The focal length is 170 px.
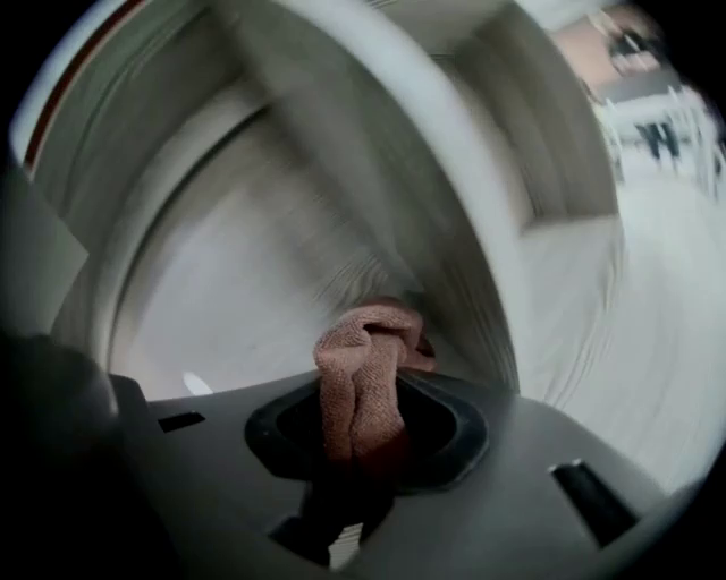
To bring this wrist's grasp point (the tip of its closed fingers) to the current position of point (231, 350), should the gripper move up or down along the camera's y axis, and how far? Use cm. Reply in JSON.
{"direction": "down", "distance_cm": 2.2}

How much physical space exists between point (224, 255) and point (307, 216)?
91 millimetres

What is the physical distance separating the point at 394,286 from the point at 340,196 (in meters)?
0.100

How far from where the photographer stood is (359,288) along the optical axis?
17.0cm

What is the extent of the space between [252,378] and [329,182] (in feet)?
0.774

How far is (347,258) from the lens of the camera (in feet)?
0.526

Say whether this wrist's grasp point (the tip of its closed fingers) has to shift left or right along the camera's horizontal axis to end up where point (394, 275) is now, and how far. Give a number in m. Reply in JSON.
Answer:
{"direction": "right", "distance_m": 0.035}

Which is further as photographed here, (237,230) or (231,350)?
(231,350)

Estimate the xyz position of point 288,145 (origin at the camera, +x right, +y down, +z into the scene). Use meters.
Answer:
(-0.070, -0.127, 0.122)

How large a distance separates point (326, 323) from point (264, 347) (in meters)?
0.076

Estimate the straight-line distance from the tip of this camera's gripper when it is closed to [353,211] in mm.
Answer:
123

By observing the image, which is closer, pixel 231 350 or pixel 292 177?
pixel 292 177

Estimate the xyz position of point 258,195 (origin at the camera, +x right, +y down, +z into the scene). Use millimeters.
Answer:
(-98, -82, 129)

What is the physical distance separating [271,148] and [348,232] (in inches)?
4.26

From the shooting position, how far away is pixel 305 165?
130mm

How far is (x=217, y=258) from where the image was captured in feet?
0.446

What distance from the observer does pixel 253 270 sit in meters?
0.146

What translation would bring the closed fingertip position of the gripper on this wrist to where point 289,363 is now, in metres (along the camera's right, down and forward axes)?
(-0.080, 0.036, 0.071)

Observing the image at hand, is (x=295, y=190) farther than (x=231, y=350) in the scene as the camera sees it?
No

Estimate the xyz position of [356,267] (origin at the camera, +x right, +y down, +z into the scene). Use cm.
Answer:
(-0.9, -1.7, 16.4)

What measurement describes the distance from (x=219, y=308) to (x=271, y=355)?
0.076m

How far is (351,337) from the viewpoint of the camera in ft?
0.273

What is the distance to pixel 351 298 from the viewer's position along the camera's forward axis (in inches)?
6.73

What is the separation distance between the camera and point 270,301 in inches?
6.19

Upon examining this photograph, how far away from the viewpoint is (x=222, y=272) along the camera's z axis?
140mm
